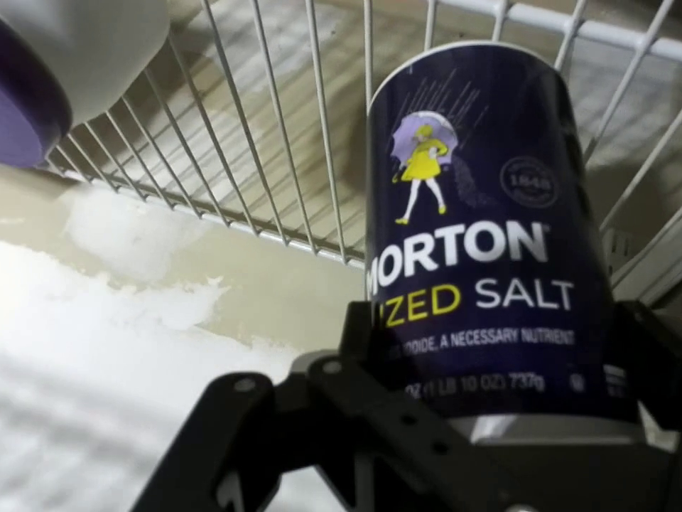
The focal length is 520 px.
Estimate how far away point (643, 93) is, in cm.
19.4
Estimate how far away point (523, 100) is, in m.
0.164
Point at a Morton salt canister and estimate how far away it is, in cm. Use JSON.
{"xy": [489, 289], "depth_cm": 13.3}
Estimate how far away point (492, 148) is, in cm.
15.4
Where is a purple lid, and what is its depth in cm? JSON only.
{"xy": [6, 109], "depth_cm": 18.2}
